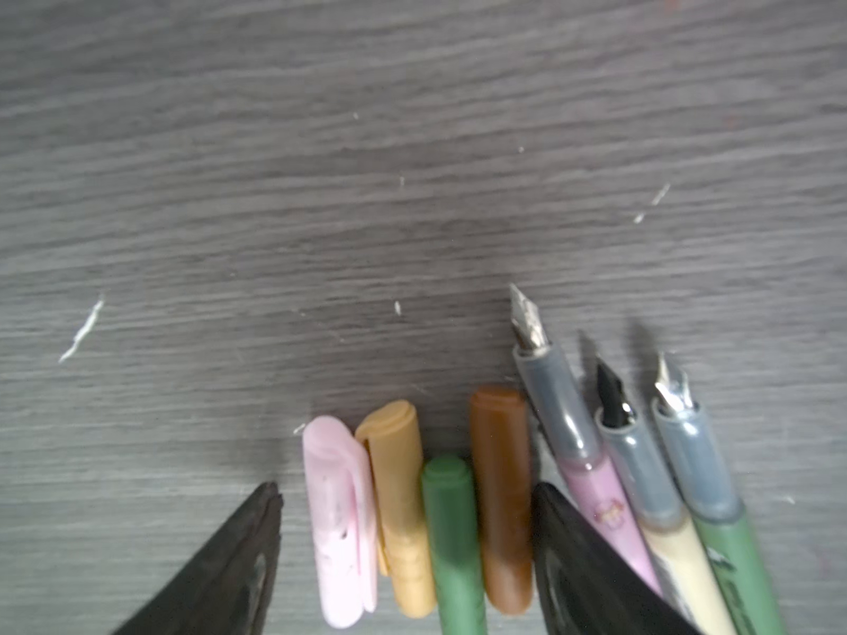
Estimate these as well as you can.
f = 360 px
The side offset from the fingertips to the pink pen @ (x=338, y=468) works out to 1.5 cm left.
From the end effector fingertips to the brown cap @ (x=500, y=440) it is 3.5 cm.
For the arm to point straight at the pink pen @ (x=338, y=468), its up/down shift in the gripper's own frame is 1.6 cm up.
